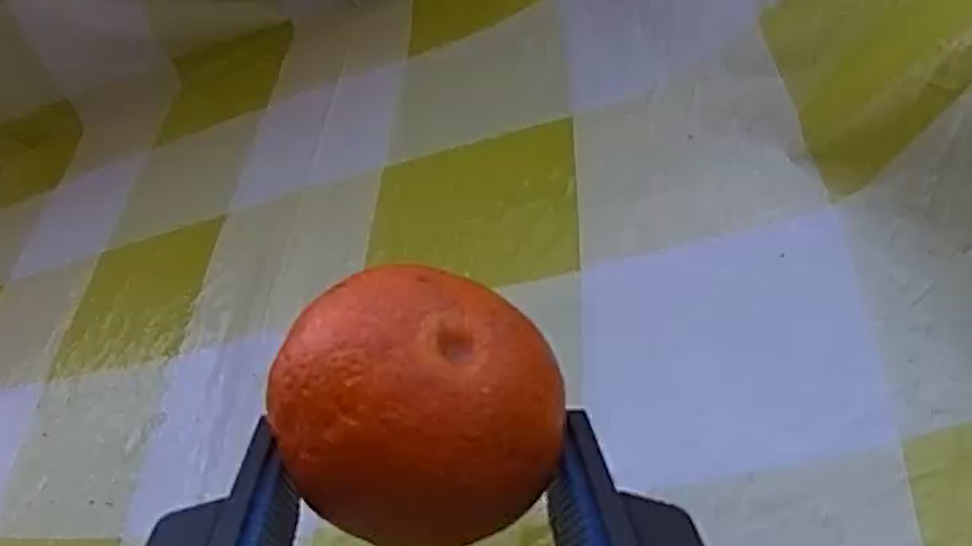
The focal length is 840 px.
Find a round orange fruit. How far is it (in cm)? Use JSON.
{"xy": [411, 392], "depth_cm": 10.0}
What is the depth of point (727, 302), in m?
0.159
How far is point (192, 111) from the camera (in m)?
0.328
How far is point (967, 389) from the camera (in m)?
0.121
